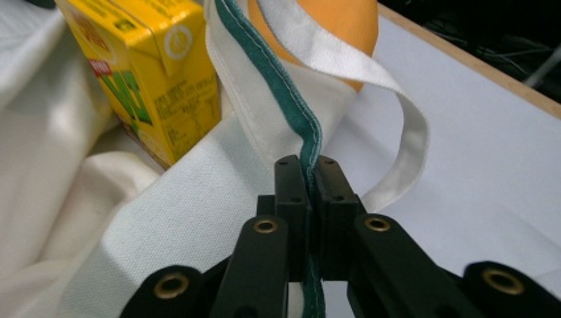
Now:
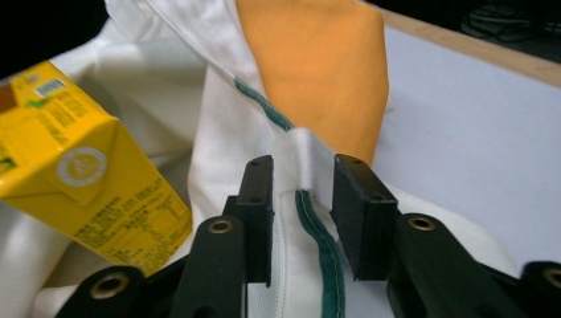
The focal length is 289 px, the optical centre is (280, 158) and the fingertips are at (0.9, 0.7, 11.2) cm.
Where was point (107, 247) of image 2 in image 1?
[168, 122]
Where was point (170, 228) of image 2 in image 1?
[207, 123]
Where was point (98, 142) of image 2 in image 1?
[192, 25]
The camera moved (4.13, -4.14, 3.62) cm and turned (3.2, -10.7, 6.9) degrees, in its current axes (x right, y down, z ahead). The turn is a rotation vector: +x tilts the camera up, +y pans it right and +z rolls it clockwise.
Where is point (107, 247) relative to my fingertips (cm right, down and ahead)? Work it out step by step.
Same point in image 1: (168, 122)
Lens distortion: small
Without the rotation = (168, 122) rotated by (-3.2, 10.7, -6.9) degrees = (224, 150)
Shift in x = 224 - 107 = 117 px
Pixels from centre = 224 - 280 = -56 px
Depth = (focal length * move right - pixels from centre * move ahead) / shift = (289 * 4.13 - (-56) * 3.62) / 117 = (1193.57 - (-202.72)) / 117 = 1396.29 / 117 = 11.9 cm
Right of the camera = (x - centre x) * depth / focal length = (107 - 280) * 11.9 / 289 = -7.1 cm
Down from the camera = (y - centre y) * depth / focal length = (247 - 158) * 11.9 / 289 = 3.7 cm
From the fingertips = (right, down, depth) - fingertips = (-7.1, 3.7, 11.9) - (0.9, 0.7, 11.2) = (-8.0, 3.0, 0.7) cm
Is that point where the fingertips would close? no
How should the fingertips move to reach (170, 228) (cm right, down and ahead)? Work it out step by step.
Same point in image 1: (207, 123)
Lens distortion: small
Without the rotation = (207, 123) rotated by (-3.2, 10.7, -6.9) degrees = (260, 146)
Shift in x = 260 - 170 = 90 px
Pixels from centre = 260 - 280 = -20 px
Depth = (focal length * move right - pixels from centre * move ahead) / shift = (289 * 4.13 - (-20) * 3.62) / 90 = (1193.57 - (-72.4)) / 90 = 1265.97 / 90 = 14.1 cm
Right of the camera = (x - centre x) * depth / focal length = (170 - 280) * 14.1 / 289 = -5.4 cm
Down from the camera = (y - centre y) * depth / focal length = (228 - 158) * 14.1 / 289 = 3.4 cm
From the fingertips = (right, down, depth) - fingertips = (-5.4, 3.4, 14.1) - (0.9, 0.7, 11.2) = (-6.3, 2.7, 2.9) cm
Is that point where the fingertips would close? no
